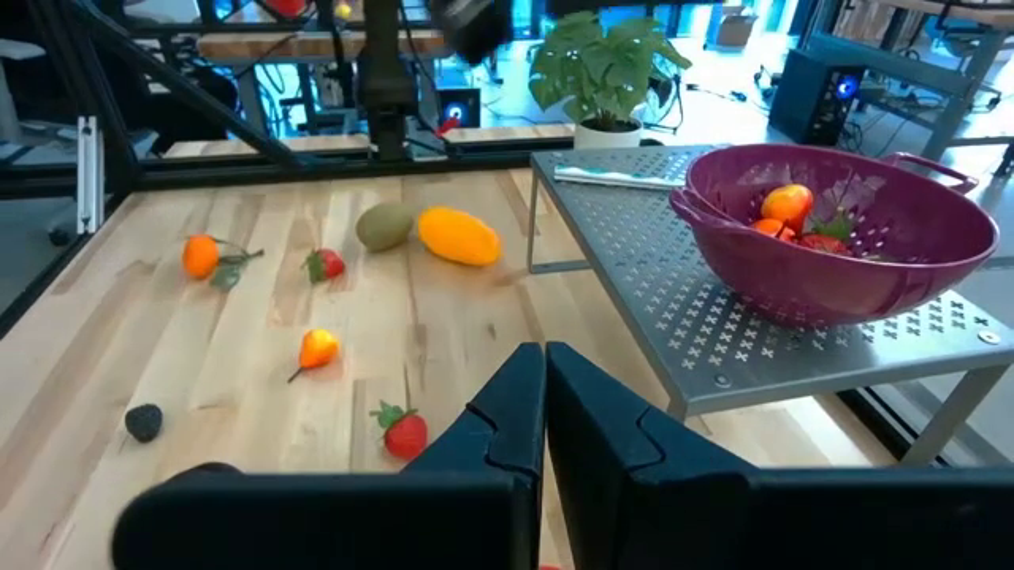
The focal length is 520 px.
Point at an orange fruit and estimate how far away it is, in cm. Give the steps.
Location: (202, 247)
Edge pixels: (200, 235), (200, 277)
Size in pixels = 277 − 235 = 42 px
Physical size ≈ 4.6 cm
Depth = focal length × physical size ÷ size in pixels = 520 × 4.6 ÷ 42 = 57.0 cm
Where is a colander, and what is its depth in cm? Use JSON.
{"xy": [924, 238], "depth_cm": 29.1}
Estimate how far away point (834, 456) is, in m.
0.386
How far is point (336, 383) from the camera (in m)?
0.436
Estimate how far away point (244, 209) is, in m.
0.680
